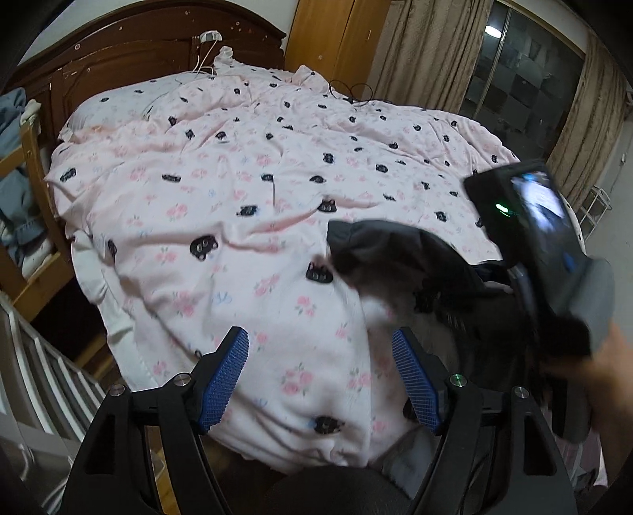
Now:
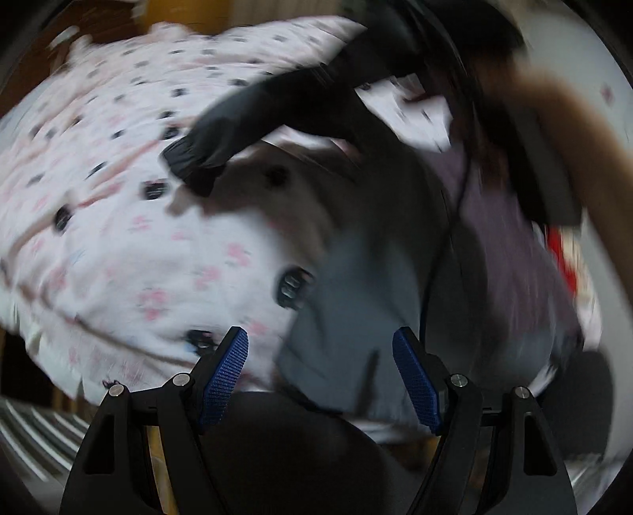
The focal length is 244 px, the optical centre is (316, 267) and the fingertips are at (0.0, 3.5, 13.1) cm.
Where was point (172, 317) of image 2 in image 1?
[309, 397]
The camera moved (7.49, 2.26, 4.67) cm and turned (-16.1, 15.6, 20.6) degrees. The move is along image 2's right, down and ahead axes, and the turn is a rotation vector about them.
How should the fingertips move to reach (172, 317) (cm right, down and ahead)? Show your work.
Same point in image 1: (309, 397)
Lens distortion: too large to triangulate
Estimated depth ≈ 14.3 cm
Right of the camera ≈ -9.8 cm
Down from the camera ≈ 3.4 cm
Offset = (right, down, depth) − fingertips = (-9.8, 3.4, 14.3) − (0.0, 3.5, 13.1) = (-9.8, -0.1, 1.2) cm
Between the fingers? no
